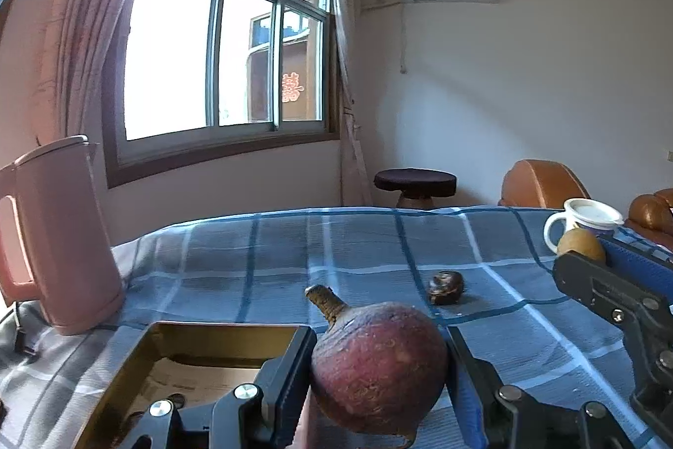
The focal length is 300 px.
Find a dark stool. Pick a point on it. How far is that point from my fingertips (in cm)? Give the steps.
Where the fingertips would meet: pixel (374, 334), depth ≈ 13.1 cm
Dark stool: pixel (420, 185), depth ≈ 205.9 cm
Forward = object depth - fingertip depth = 205.9 - 13.1 = 192.8 cm
Right of the fingertips ≈ 31.5 cm
Down from the fingertips ≈ -52.0 cm
Straight-line distance = √(forward² + right² + down²) = √(192.8² + 31.5² + (-52.0)²) = 202.2 cm
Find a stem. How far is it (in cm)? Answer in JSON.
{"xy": [321, 296], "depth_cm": 11.5}
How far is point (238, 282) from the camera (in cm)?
34.8
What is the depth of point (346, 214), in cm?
43.4
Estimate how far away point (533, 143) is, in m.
2.118
